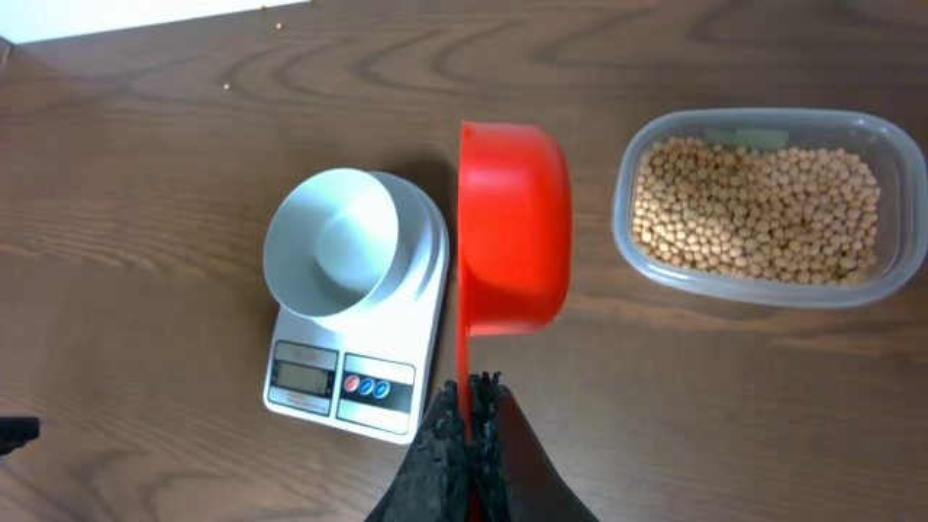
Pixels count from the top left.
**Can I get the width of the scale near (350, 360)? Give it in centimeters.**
13.0 centimeters

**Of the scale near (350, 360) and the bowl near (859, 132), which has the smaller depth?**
the bowl

